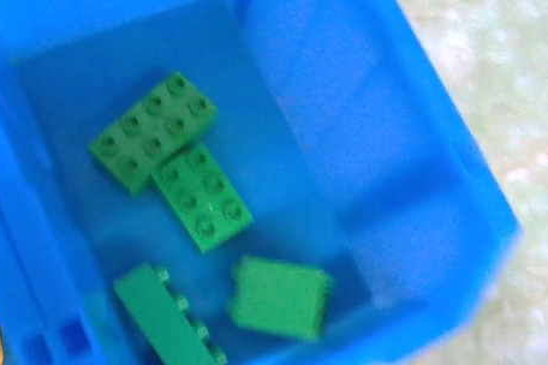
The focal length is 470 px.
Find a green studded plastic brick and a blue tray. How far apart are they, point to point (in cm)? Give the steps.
Green studded plastic brick: at (174, 114), depth ≈ 24.5 cm
Blue tray: at (343, 143), depth ≈ 22.8 cm
Difference across the image ≈ 8.6 cm
Depth difference = 24.5 − 22.8 = 1.7 cm
Straight-line distance = √(difference across the image² + depth difference²) = √(8.6² + 1.7²) = 8.8 cm
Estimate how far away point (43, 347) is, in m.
0.133
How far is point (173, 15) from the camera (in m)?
0.275
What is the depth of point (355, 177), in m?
0.230
